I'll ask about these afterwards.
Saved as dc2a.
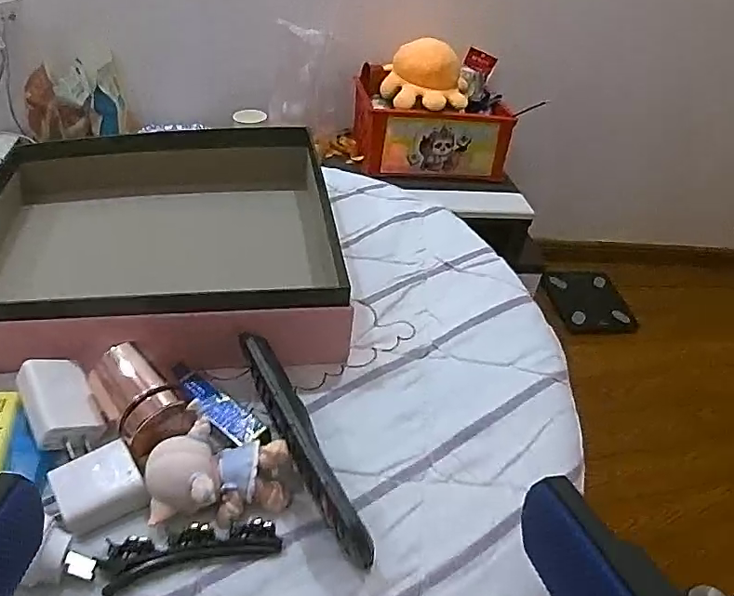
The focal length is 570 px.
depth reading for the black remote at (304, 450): 0.27m.
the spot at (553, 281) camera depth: 1.66m.
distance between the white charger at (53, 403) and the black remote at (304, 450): 0.14m.
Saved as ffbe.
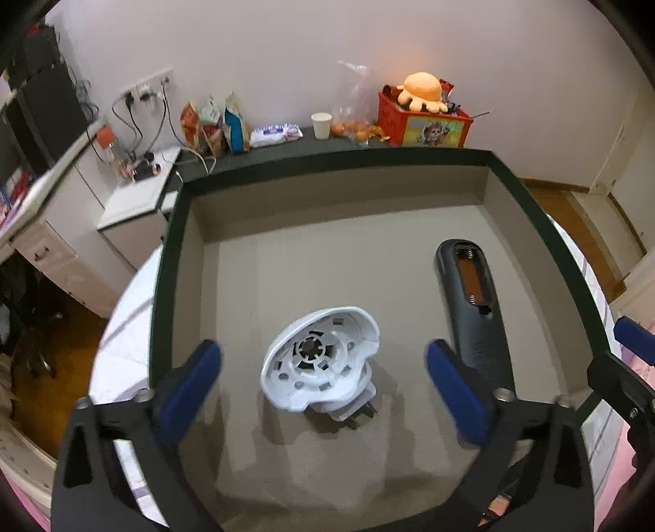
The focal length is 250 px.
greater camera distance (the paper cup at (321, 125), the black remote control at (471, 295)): The paper cup.
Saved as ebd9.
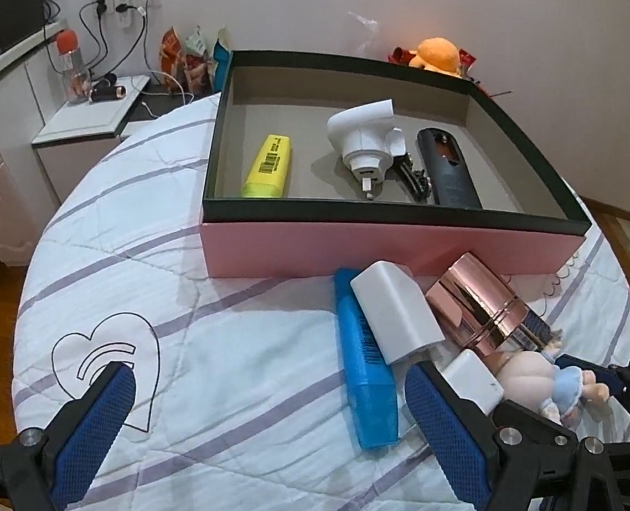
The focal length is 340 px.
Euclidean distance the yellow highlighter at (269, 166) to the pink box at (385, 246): 0.10m.
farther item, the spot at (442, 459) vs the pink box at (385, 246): The pink box at (385, 246).
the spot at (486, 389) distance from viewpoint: 0.15m.
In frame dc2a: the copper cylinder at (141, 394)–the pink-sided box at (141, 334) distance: 0.05m.
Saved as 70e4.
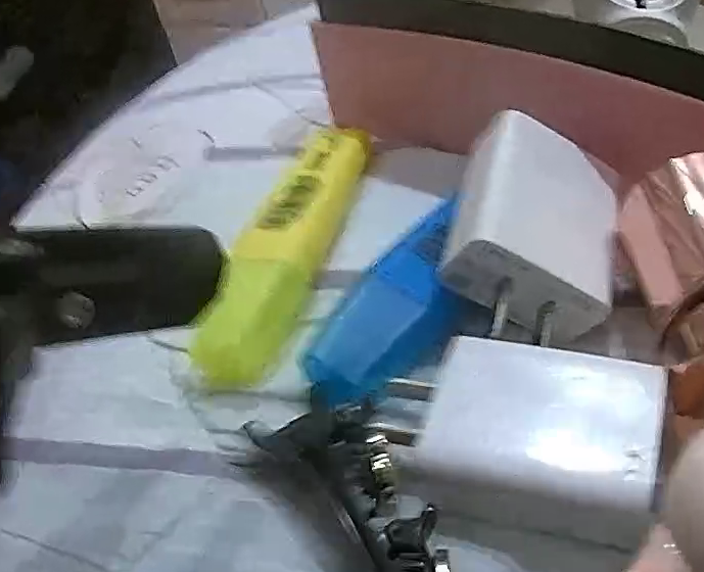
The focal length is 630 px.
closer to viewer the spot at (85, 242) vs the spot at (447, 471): The spot at (85, 242).
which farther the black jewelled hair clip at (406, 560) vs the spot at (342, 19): The spot at (342, 19).
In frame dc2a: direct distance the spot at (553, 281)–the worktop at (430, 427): 1.43m.
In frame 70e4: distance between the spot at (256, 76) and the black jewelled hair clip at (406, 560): 0.24m.
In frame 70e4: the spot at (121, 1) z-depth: 1.52m.
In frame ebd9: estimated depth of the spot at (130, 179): 0.23m.
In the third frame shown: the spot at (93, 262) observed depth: 0.18m.
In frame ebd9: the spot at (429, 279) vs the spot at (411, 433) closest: The spot at (411, 433).
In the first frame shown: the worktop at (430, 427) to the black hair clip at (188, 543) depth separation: 0.08m.
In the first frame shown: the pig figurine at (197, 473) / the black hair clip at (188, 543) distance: 0.04m.
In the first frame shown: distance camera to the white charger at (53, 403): 0.28m.
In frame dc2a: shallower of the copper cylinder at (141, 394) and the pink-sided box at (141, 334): The copper cylinder.
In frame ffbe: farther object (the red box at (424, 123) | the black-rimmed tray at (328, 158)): The red box.
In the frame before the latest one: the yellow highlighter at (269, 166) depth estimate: 0.24m.
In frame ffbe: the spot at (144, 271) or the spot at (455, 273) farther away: The spot at (144, 271).
